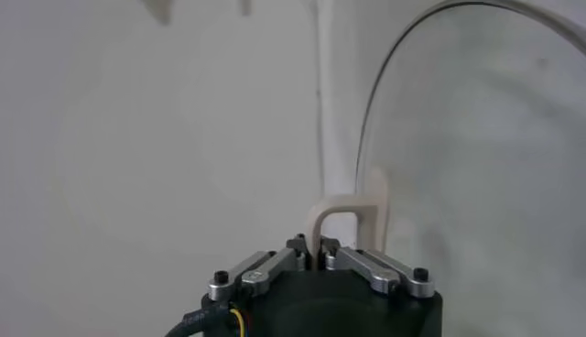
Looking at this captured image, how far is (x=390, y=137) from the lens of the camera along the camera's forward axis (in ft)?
0.983

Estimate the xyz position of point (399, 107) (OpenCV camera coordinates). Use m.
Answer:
(0.098, -0.061, 0.277)

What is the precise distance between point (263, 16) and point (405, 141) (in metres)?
0.366

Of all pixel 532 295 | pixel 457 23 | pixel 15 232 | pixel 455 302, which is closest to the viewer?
pixel 532 295

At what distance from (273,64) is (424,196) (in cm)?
37.0

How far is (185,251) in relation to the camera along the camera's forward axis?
530 mm

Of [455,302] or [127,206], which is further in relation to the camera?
[127,206]

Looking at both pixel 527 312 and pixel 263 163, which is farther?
pixel 263 163

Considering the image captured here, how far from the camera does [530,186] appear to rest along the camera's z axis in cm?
16.0

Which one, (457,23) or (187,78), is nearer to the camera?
(457,23)

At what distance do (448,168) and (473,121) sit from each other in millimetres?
41

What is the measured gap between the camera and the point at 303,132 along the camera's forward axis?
0.549m

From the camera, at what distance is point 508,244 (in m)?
0.177

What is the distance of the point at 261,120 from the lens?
531mm

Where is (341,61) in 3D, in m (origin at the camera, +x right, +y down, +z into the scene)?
(0.067, -0.153, 0.415)

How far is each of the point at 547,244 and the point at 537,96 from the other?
7.6cm

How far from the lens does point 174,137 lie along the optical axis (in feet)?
1.656

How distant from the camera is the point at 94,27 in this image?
0.461 meters

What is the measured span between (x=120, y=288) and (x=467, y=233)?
54.1cm

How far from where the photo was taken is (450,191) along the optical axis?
22.0 cm

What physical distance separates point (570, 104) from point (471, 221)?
0.303 ft

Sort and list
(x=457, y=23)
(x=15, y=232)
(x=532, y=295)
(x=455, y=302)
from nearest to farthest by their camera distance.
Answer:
(x=532, y=295), (x=457, y=23), (x=455, y=302), (x=15, y=232)

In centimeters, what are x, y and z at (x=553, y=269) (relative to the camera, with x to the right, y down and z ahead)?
(13.3, 4.9, 15.3)
